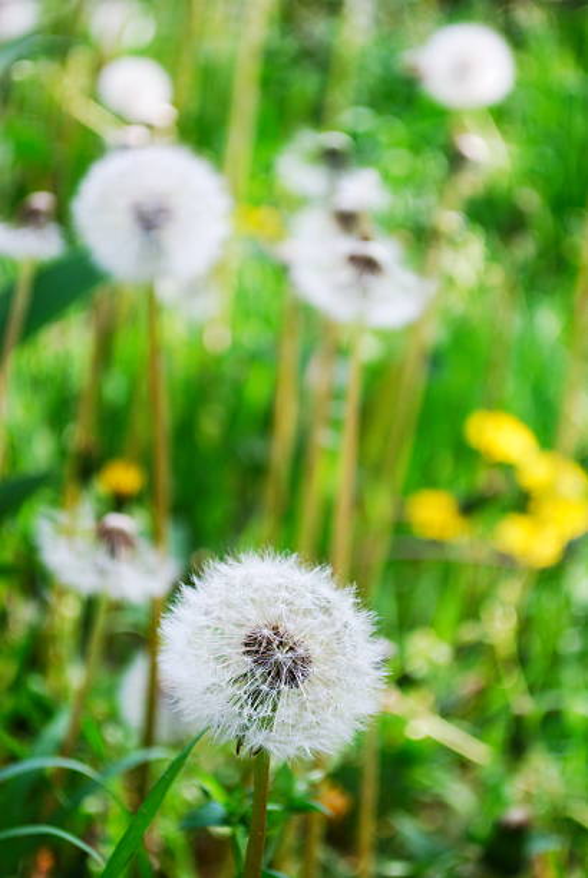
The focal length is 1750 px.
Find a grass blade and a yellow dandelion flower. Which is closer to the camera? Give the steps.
Grass blade: pixel (145, 815), depth ≈ 39.6 cm
Yellow dandelion flower: pixel (529, 540), depth ≈ 69.8 cm
Depths: 39.6 < 69.8
Answer: grass blade
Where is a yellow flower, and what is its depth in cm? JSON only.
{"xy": [499, 436], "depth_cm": 73.5}
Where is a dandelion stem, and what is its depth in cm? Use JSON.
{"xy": [157, 514], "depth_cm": 53.8}
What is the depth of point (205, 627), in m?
0.39
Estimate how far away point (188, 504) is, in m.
0.77
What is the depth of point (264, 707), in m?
0.38
